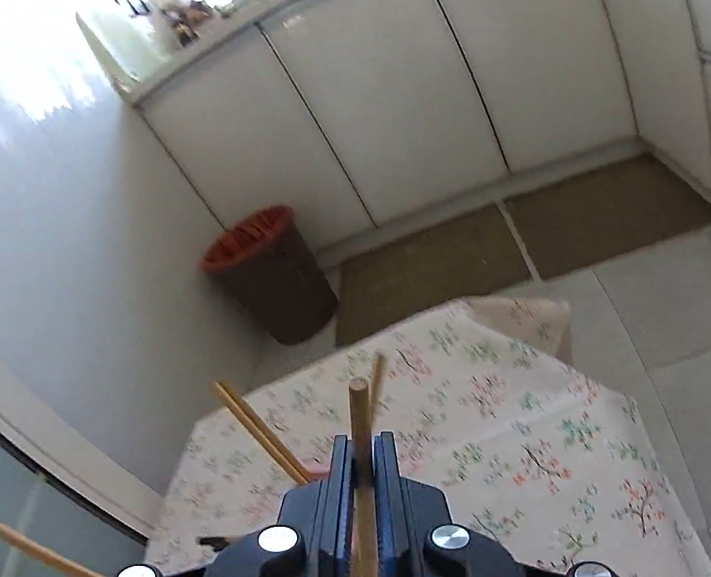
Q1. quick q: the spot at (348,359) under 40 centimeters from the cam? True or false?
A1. false

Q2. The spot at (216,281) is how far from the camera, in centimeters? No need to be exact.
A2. Roughly 118 centimeters.

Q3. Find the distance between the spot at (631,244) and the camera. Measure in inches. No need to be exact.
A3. Depth: 34 inches.

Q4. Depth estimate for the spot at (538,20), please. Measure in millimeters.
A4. 893 millimeters.

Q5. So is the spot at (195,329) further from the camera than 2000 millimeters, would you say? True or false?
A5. false

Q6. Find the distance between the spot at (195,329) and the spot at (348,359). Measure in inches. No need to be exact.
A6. The distance is about 22 inches.

